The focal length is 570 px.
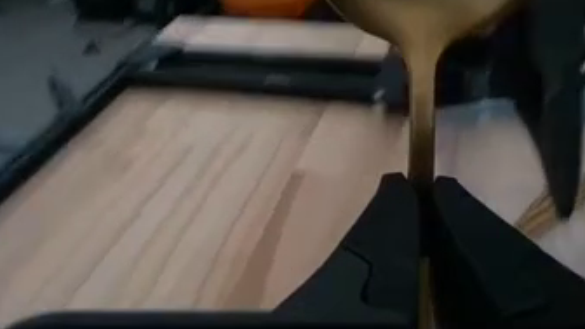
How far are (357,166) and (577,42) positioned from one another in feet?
1.149

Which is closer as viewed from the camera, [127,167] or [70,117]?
[127,167]

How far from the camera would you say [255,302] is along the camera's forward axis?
0.422 meters

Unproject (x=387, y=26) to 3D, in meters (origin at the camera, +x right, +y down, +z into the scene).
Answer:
(0.017, -0.024, 0.096)

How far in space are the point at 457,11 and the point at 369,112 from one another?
0.499 m

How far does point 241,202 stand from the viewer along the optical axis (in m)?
0.507

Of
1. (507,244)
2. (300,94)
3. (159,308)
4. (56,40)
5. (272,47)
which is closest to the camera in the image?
(507,244)

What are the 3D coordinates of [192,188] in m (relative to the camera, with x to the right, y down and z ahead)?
(-0.088, 0.021, 0.532)

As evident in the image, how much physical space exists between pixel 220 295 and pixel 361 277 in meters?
0.377

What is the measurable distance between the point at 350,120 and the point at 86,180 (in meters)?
0.258

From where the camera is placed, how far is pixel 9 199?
21.93 inches

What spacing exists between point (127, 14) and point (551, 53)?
3.048 meters

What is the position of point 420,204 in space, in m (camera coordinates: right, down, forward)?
(0.022, 0.007, 0.093)

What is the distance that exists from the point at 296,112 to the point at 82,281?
0.851 feet

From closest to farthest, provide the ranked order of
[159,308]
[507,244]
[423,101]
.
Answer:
[507,244], [423,101], [159,308]

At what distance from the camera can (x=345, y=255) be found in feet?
0.242

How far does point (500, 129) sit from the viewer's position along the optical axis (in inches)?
20.97

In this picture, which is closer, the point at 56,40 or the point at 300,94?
the point at 300,94

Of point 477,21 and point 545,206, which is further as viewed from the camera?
point 545,206

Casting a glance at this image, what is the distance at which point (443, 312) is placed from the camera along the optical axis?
0.088 m

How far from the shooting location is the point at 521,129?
1.733ft

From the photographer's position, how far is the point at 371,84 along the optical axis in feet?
1.983

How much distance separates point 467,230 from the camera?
0.260ft
